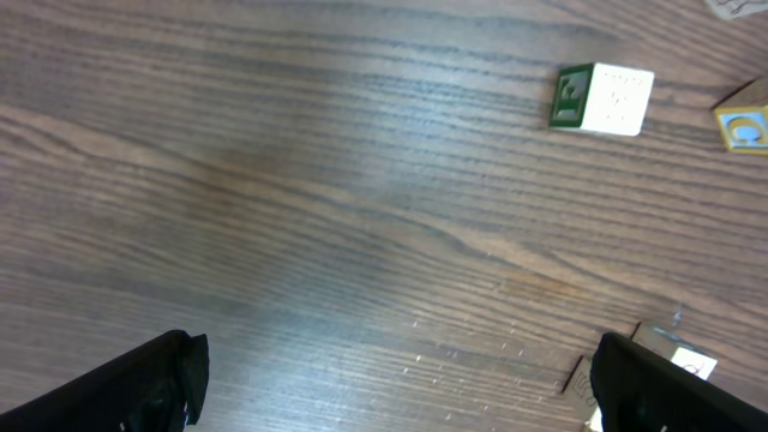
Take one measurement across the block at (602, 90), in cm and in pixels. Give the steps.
Real span ≈ 3.0 cm
Edges: (596, 131), (607, 65)
Apparent span = √((607 - 596)² + (131 - 65)²) = 67 px
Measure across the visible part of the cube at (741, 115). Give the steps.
Real span ≈ 3.4 cm
Edges: (741, 90), (741, 153)
Apparent span = 153 - 90 = 63 px
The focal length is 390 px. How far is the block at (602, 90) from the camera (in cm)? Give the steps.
Depth = focal length × real span / apparent span = 390 × 3.0 / 67 = 17.5 cm
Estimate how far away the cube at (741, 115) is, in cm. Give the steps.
Depth = focal length × real span / apparent span = 390 × 3.4 / 63 = 21.0 cm
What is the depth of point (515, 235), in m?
0.22
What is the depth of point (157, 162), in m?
0.19
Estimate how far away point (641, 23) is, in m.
0.20
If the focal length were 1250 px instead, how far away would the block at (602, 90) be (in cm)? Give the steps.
Depth = focal length × real span / apparent span = 1250 × 3.0 / 67 = 56.0 cm
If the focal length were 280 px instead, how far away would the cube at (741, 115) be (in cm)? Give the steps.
Depth = focal length × real span / apparent span = 280 × 3.4 / 63 = 15.1 cm
